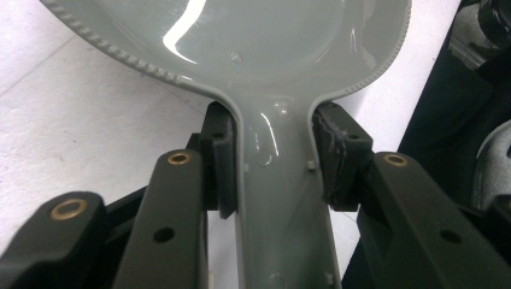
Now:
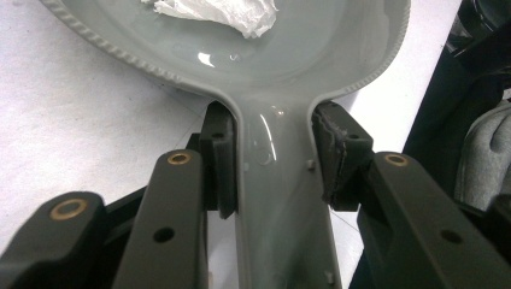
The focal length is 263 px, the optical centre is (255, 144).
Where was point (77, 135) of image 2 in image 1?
[123, 139]
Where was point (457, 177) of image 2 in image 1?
[473, 185]
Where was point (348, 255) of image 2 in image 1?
[345, 244]
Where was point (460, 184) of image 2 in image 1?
[477, 192]
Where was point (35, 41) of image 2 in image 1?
[96, 72]
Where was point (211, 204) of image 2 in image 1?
on the gripper
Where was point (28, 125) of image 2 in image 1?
[90, 132]
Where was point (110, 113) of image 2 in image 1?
[146, 123]
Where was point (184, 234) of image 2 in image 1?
on the gripper
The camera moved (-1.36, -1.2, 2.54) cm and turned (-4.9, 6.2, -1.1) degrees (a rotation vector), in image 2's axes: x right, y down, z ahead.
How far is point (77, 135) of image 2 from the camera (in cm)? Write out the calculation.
Same point in image 1: (123, 139)
Lens distortion: small
Without the rotation = (123, 139) rotated by (4.9, -6.2, 1.1) degrees = (85, 112)
Parallax in y = 112 − 135 = -23 px
Pixels from centre = 112 − 144 = -32 px
Depth = (focal length × move down − pixels from centre × move ahead) ÷ parallax = (263 × (-1.2) − (-32) × 2.54) ÷ (-23) = (-315.6 − (-81.28)) ÷ (-23) = -234.32 ÷ (-23) = 10.2 cm
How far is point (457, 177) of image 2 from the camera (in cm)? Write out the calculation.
Same point in image 1: (473, 185)
Lens distortion: small
Without the rotation = (473, 185) rotated by (4.9, -6.2, 1.1) degrees = (426, 163)
Parallax in x = 426 − 457 = -31 px
Pixels from centre = 426 − 255 = 171 px
Depth = (focal length × move right − pixels from centre × move ahead) ÷ parallax = (263 × (-1.36) − 171 × 2.54) ÷ (-31) = (-357.68 − 434.34) ÷ (-31) = -792.02 ÷ (-31) = 25.5 cm
